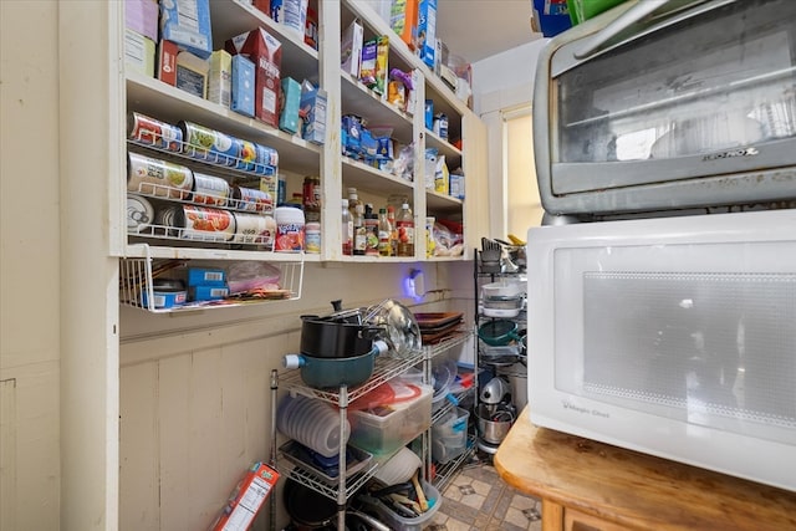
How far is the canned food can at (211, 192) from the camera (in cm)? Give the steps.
Edges: (192, 190), (230, 190)
True size: about 8.6 cm
Apparent size = 230 - 192 = 38 px
Focal length: about 350 px
Distance = focal length * true size / apparent size = 350 * 8.6 / 38 = 79.2 cm
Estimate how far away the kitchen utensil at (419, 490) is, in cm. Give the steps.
Edges: (414, 472), (424, 511)
True size: about 16.3 cm
Apparent size = sqrt((424 - 414)^2 + (511 - 472)^2) = 40 px
Distance = focal length * true size / apparent size = 350 * 16.3 / 40 = 142.6 cm
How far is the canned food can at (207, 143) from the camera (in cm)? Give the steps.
Edges: (183, 137), (241, 155)
True size: about 13.4 cm
Apparent size = sqrt((241 - 183)^2 + (155 - 137)^2) = 61 px
Distance = focal length * true size / apparent size = 350 * 13.4 / 61 = 76.9 cm
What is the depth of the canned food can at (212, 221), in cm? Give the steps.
Edges: (183, 222), (235, 228)
True size: about 11.5 cm
Apparent size = sqrt((235 - 183)^2 + (228 - 222)^2) = 52 px
Distance = focal length * true size / apparent size = 350 * 11.5 / 52 = 77.4 cm
